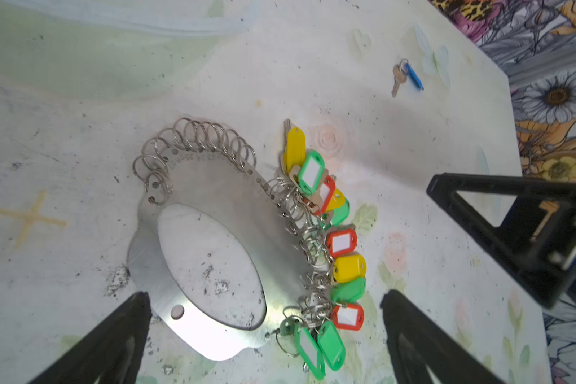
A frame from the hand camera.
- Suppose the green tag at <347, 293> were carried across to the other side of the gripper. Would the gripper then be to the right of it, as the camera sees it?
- Yes
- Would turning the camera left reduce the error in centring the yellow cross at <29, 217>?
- Yes
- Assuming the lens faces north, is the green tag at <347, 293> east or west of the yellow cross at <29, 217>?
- East
